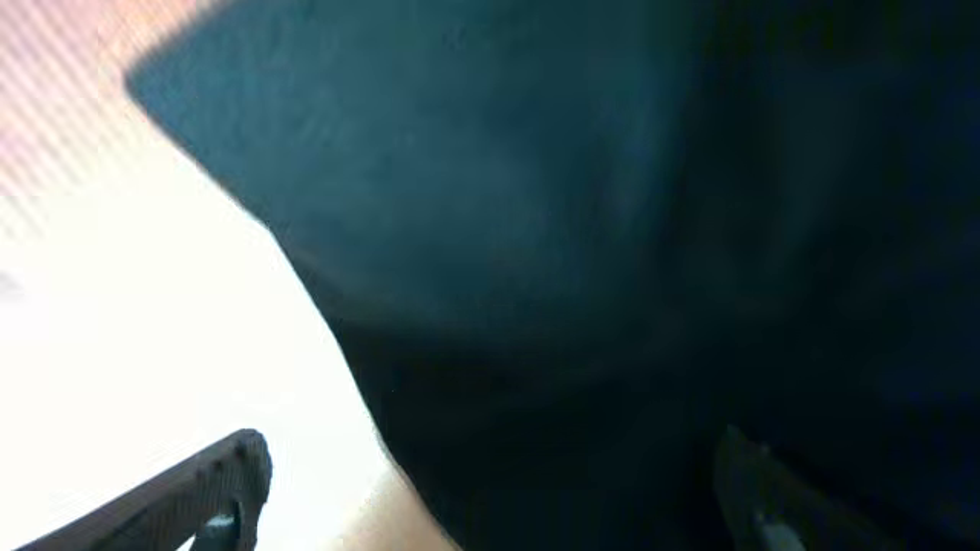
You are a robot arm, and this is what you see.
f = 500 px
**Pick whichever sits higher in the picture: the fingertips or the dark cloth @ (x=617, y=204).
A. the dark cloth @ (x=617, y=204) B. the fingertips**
A.

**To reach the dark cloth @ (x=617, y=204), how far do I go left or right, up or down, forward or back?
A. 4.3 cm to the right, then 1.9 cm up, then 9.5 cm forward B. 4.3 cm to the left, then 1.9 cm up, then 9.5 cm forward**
A.

